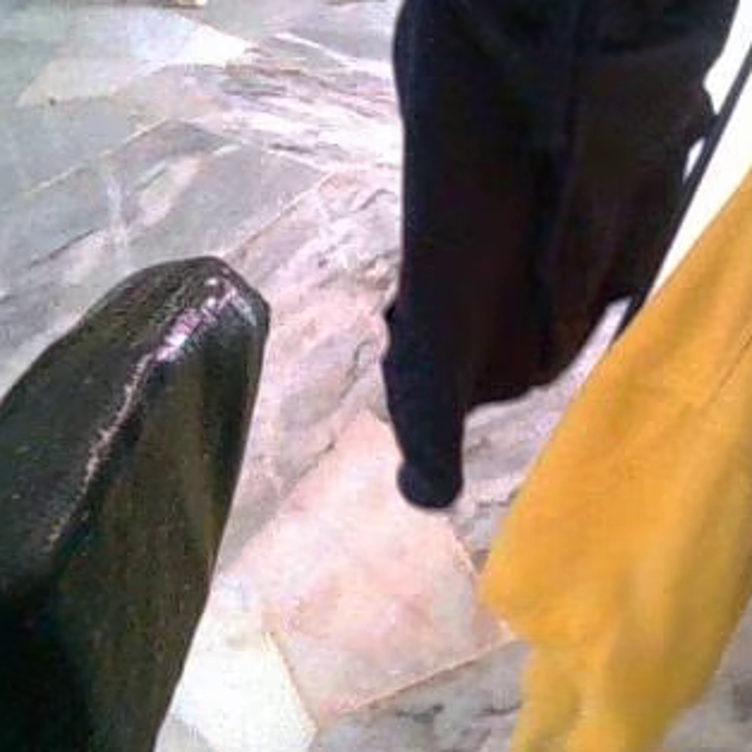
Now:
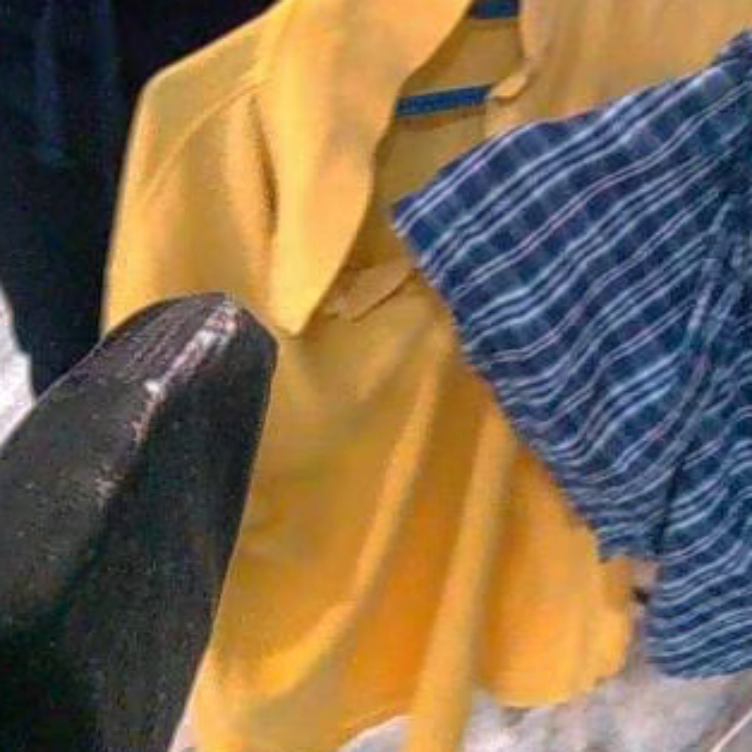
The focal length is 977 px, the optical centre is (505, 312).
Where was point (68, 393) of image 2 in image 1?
on the gripper
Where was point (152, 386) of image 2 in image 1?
on the gripper
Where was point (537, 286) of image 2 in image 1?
out of view
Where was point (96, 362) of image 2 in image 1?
on the gripper
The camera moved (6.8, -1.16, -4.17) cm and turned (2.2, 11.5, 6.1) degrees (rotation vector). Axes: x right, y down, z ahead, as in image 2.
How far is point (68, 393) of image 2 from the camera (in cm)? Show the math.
Match in image 1: it moves with the camera, so can't triangulate
Estimated depth ~ 7.6 cm
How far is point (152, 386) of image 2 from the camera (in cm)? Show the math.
Match in image 1: it moves with the camera, so can't triangulate
Estimated depth ~ 7.5 cm
